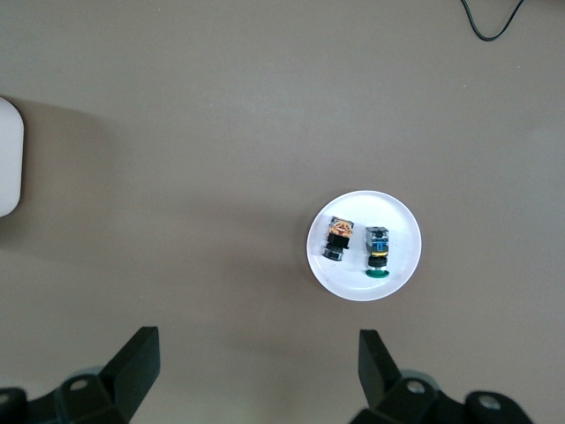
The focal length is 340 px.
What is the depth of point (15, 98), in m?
0.55
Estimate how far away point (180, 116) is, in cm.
55.1
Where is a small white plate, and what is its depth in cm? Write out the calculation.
Location: (367, 208)
Edge pixels: (306, 246), (420, 246)
Size in the image = 420 - 306 = 114 px
True size ~ 18.8 cm
Distance = focal length * true size / size in the image = 340 * 18.8 / 114 = 56.1 cm
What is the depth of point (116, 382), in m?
0.11
